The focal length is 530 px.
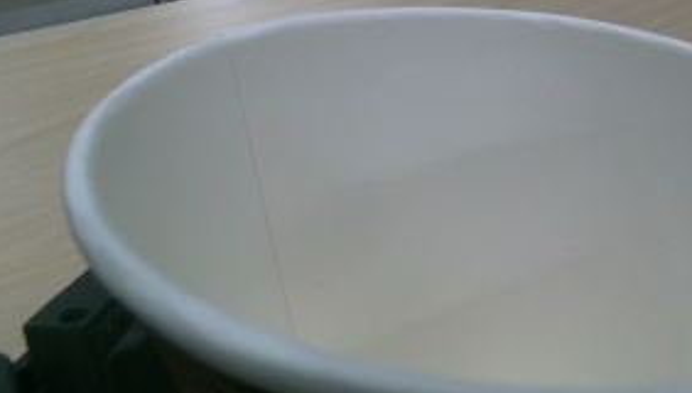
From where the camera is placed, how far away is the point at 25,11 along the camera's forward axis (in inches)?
48.70

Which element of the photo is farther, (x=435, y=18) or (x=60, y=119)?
(x=60, y=119)

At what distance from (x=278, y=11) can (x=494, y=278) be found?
0.888 feet

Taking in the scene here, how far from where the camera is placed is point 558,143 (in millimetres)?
108

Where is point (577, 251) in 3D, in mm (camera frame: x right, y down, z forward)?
(47, 11, 103)

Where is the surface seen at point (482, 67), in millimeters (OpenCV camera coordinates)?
(29, -27, 110)

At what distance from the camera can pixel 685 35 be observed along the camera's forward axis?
309 millimetres

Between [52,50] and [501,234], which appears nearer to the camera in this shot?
[501,234]

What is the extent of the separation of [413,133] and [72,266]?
0.140 metres

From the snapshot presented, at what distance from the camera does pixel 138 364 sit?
0.073 meters

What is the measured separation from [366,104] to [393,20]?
1.8cm

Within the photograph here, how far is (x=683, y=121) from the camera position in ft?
0.294

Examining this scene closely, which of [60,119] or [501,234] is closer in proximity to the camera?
[501,234]

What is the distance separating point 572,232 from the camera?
0.104 m

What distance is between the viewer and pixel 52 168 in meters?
0.231

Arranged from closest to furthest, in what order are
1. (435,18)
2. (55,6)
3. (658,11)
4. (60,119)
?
(435,18) < (60,119) < (658,11) < (55,6)

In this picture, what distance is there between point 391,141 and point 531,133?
30mm

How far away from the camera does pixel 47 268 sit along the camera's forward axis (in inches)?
7.57

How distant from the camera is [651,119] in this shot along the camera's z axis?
0.094 metres

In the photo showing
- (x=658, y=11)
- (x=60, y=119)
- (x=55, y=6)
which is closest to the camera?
(x=60, y=119)

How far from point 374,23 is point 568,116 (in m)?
0.044

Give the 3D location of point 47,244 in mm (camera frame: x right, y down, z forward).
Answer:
(-107, 17, 201)
